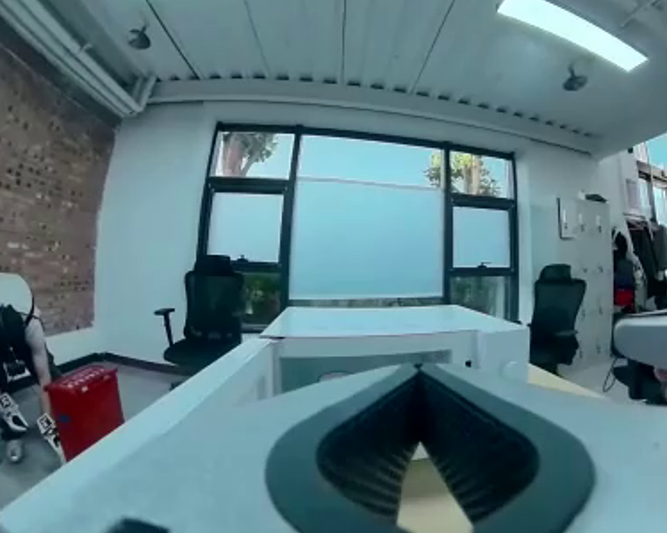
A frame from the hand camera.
<question>I need to know which of the microwave at x=386, y=337 and the surface at x=418, y=302 is farther from the camera.</question>
<answer>surface at x=418, y=302</answer>
<question>need distance the surface at x=423, y=336 to the surface at x=546, y=360
Answer in mm. No need to be exact.</question>
<answer>1889</answer>
<question>Is the surface at x=546, y=360 less than 1000 millimetres from the camera?</question>
<answer>no</answer>
<question>what is distance between the surface at x=403, y=359 and the microwave at x=386, y=337
Answer in mm. No need to be exact.</question>
<answer>50</answer>
<question>How far away from the viewer does the surface at x=403, y=359 sit (mm)? No need to be exact.</question>
<answer>430</answer>
<question>Camera distance of the surface at x=423, y=336 (mm)? No need to be exact.</question>
<answer>425</answer>
